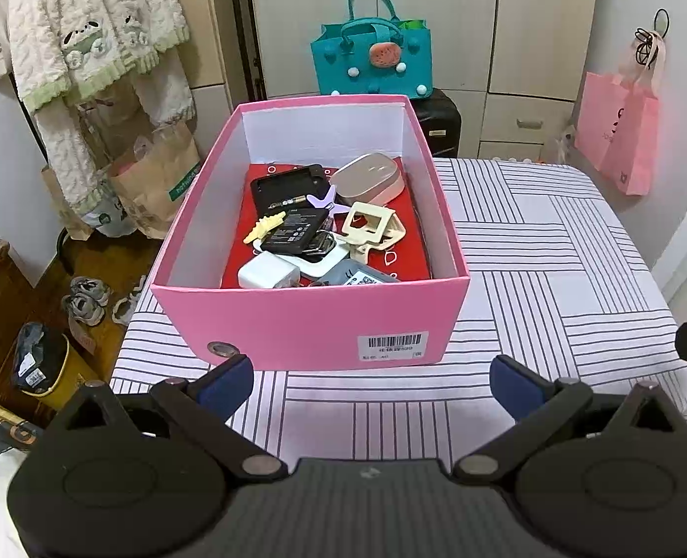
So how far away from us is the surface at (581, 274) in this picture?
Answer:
349 mm
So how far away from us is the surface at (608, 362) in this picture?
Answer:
277 mm
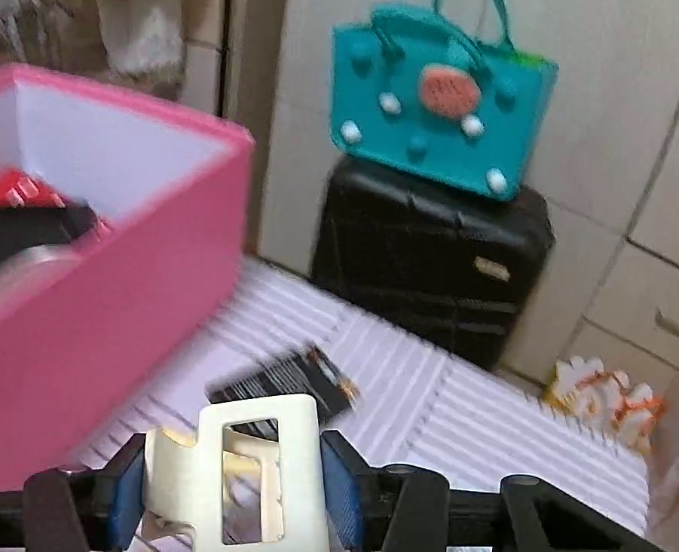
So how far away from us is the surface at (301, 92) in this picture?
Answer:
1034 mm
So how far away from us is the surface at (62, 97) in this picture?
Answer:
334 mm
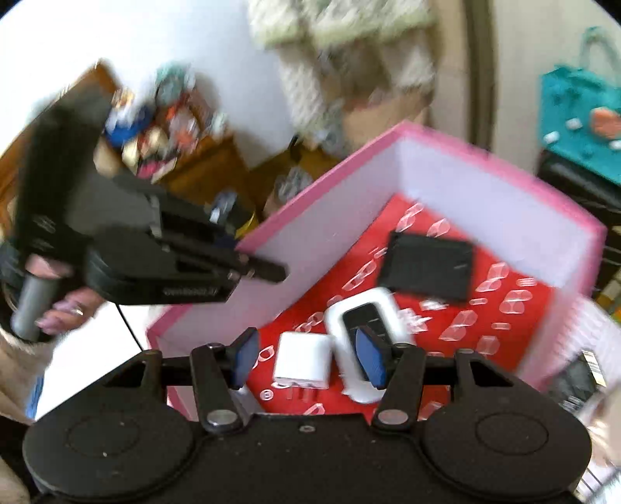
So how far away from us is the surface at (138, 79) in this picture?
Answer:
907 mm
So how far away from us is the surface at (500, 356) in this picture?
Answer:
184 mm
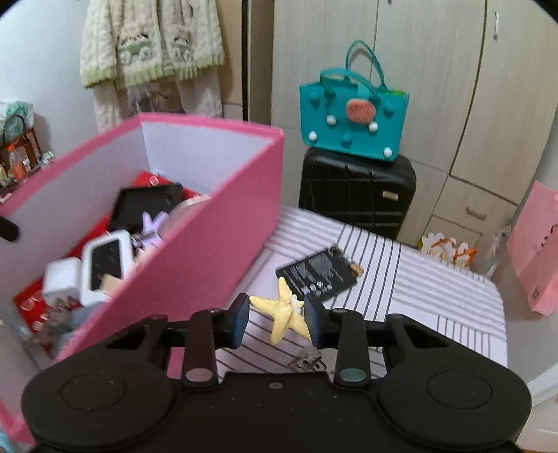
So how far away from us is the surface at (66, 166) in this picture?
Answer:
203 mm
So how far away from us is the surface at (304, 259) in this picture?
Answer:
256 mm
